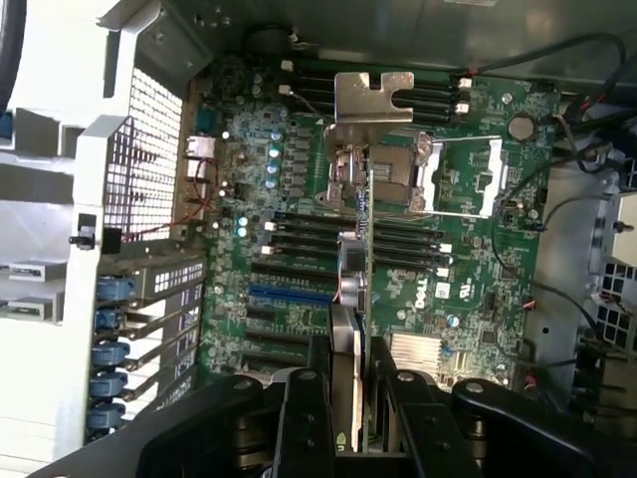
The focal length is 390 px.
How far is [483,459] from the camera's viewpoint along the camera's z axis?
0.323ft

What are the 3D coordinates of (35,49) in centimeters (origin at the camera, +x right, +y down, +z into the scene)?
(-27.7, -19.0, 38.0)

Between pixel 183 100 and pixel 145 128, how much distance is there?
63 millimetres

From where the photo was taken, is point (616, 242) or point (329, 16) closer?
point (616, 242)

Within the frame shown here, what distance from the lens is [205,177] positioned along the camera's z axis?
0.325 m

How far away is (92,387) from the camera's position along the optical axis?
0.234 metres

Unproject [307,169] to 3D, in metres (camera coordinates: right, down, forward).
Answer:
(-0.009, -0.064, 0.342)

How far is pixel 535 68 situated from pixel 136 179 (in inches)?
12.09

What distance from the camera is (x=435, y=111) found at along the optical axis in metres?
0.327

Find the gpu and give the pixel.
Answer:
(355, 279)

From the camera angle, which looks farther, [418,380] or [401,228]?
[401,228]

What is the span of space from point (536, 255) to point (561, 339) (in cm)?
8.3

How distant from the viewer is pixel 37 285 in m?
0.381

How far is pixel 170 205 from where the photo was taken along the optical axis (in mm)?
310

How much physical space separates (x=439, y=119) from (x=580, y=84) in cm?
11.4

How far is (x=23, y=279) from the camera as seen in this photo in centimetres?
36.3

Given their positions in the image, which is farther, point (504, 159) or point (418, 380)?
point (504, 159)

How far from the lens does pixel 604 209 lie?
33.7 cm
